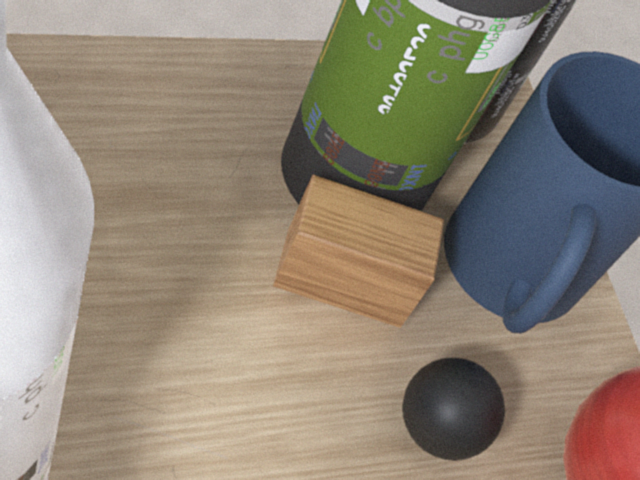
How far is point 297,268 from where the picture was taken in centimetres? Roughly 46.8 centimeters
What's the camera's distance to the mug at 554,194 in centimetres? Roughly 44.0 centimeters
i need the depth for the ball at 453,408
Measure in centimetres. Roughly 42.9 centimeters
what depth is point 319,20 at
Measure in centimetres. Roughly 158.2 centimeters
Point 570,196 is how far from the camera in centimetres? Roughly 43.6 centimeters
